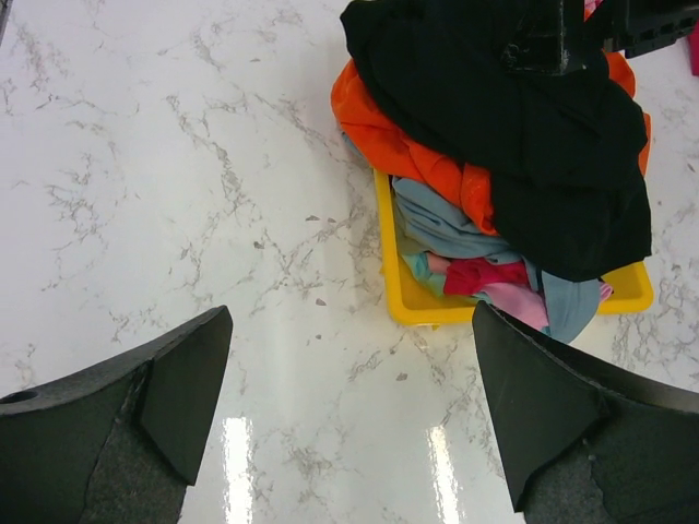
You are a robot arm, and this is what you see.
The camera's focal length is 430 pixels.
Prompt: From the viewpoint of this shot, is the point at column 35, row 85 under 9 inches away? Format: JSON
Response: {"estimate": false}

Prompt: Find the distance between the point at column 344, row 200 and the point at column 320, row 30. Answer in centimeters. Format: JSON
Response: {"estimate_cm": 25.4}

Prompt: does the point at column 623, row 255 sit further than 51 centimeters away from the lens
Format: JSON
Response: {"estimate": false}

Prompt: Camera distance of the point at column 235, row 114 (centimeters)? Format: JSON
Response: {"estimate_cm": 48.9}

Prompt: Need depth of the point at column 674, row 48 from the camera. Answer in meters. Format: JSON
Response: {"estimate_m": 0.611}

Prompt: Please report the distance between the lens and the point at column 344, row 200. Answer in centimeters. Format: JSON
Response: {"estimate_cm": 46.1}

